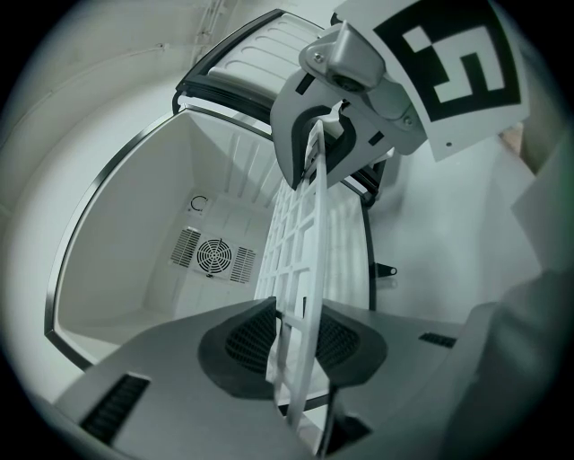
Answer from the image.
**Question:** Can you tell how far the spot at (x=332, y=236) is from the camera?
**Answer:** approximately 0.335 metres

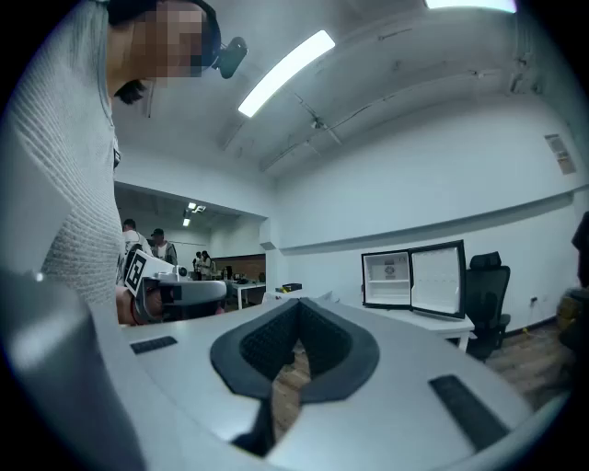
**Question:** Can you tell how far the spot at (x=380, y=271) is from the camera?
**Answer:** approximately 1.223 metres

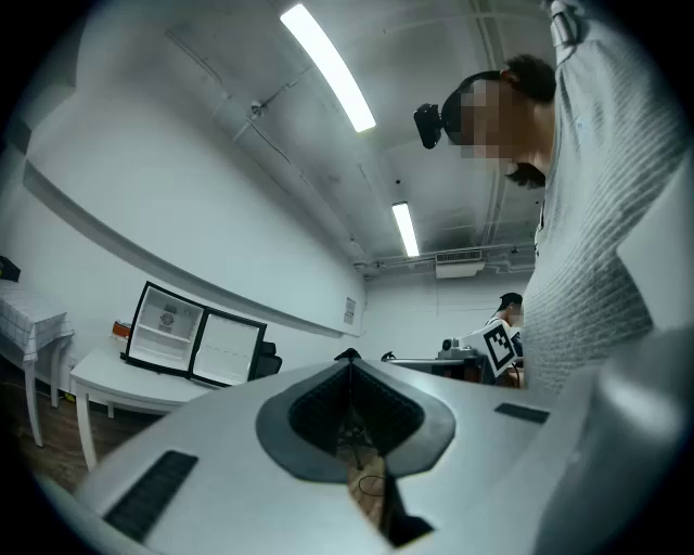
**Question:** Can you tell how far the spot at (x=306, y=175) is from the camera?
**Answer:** approximately 1.945 metres

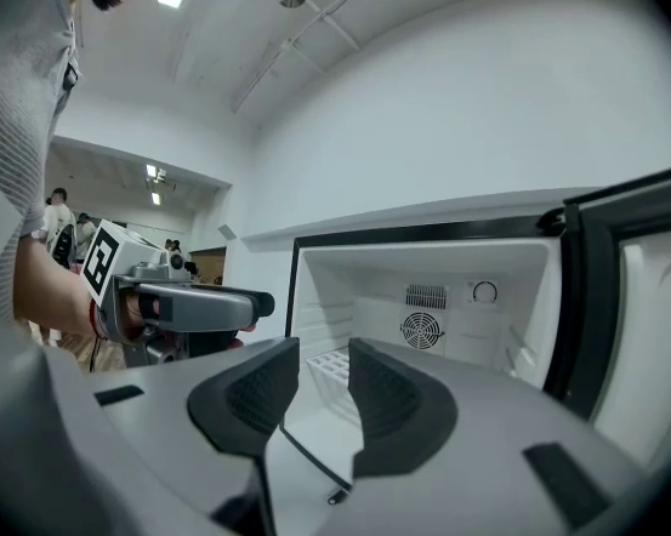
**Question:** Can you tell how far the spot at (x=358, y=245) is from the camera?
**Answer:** approximately 0.268 metres

